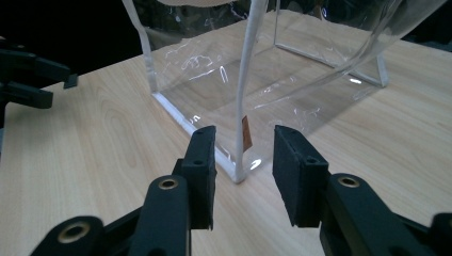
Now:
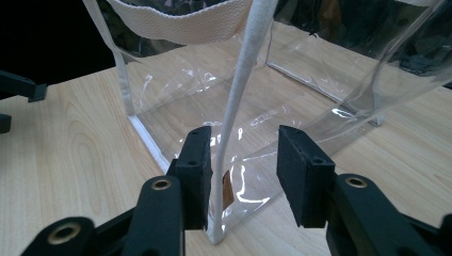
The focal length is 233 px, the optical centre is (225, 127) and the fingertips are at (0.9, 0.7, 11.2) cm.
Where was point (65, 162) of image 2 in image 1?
[101, 131]
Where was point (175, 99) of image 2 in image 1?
[193, 77]
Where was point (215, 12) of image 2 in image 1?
out of view
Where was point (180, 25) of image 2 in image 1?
out of view
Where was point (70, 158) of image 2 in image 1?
[105, 128]
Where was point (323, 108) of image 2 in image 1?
[329, 76]
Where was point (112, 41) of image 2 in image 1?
[139, 20]
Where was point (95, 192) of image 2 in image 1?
[129, 151]
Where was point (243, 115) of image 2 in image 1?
[255, 86]
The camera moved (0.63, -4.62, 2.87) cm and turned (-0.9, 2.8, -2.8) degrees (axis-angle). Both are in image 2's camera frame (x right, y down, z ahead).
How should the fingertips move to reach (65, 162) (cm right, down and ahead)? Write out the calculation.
Same point in image 1: (101, 131)
Lens distortion: small
With the camera's turn undone = (101, 131) rotated by (0.9, -2.8, 2.8) degrees = (86, 121)
Shift in y = 121 - 162 = -41 px
Pixels from centre = 121 - 127 = -6 px
Depth = (focal length × move down - pixels from centre × move ahead) / shift = (233 × (-4.62) - (-6) × 2.87) / (-41) = (-1076.46 - (-17.22)) / (-41) = -1059.24 / (-41) = 25.8 cm
Right of the camera ≈ -17.9 cm
Down from the camera ≈ 3.9 cm
From the fingertips = (right, down, depth) - fingertips = (-17.9, 3.9, 25.8) - (0.9, 0.7, 11.2) = (-18.8, 3.2, 14.6) cm
Between the fingers? no
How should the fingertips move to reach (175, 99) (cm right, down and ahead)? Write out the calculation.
Same point in image 1: (193, 77)
Lens distortion: small
With the camera's turn undone = (193, 77) rotated by (0.9, -2.8, 2.8) degrees = (184, 71)
Shift in y = 71 - 99 = -28 px
Pixels from centre = 71 - 127 = -56 px
Depth = (focal length × move down - pixels from centre × move ahead) / shift = (233 × (-4.62) - (-56) × 2.87) / (-28) = (-1076.46 - (-160.72)) / (-28) = -915.74 / (-28) = 32.7 cm
Right of the camera = (x - centre x) × depth / focal length = (175 - 225) × 32.7 / 233 = -7.0 cm
Down from the camera = (y - centre y) × depth / focal length = (99 - 127) × 32.7 / 233 = -3.9 cm
From the fingertips = (right, down, depth) - fingertips = (-7.0, -3.9, 32.7) - (0.9, 0.7, 11.2) = (-7.9, -4.6, 21.5) cm
Between the fingers? no
